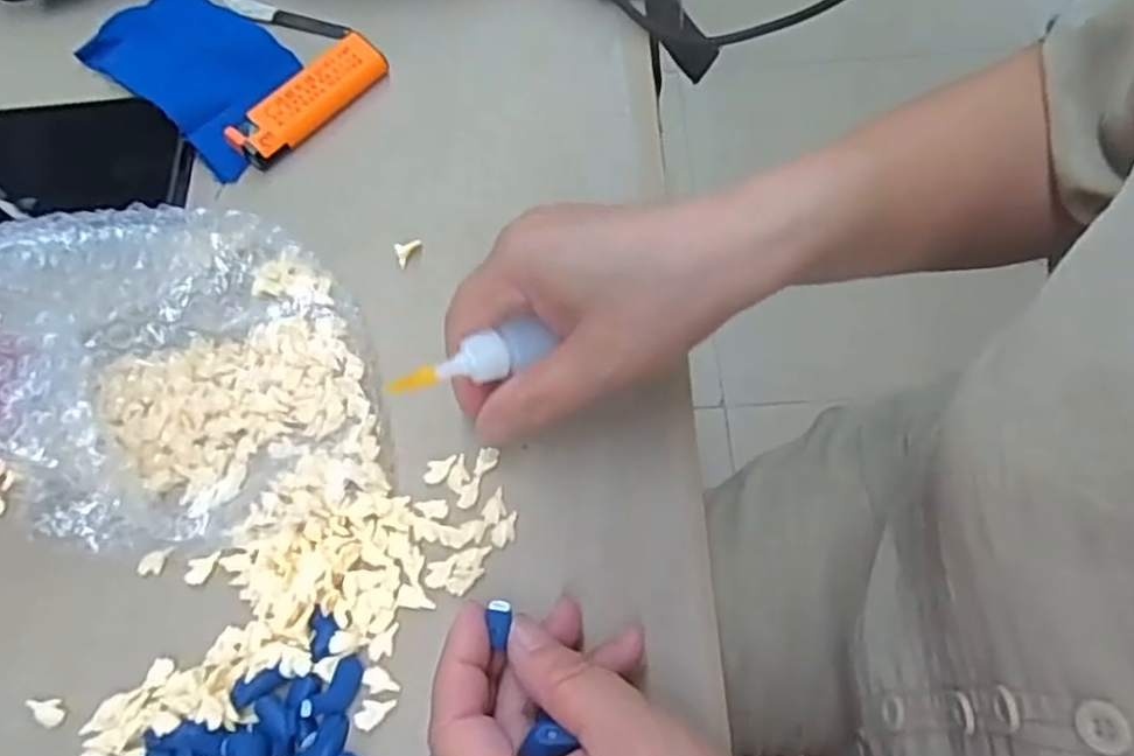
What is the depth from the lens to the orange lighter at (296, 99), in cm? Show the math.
Edge pixels: (243, 153), (375, 47)
Physical size across the view ≈ 8.0 cm
Apparent size = √((375 − 243)² + (153 − 47)²) = 169 px
Focal length ≈ 810 px
Depth = focal length × physical size ÷ apparent size = 810 × 8.0 ÷ 169 = 38.3 cm
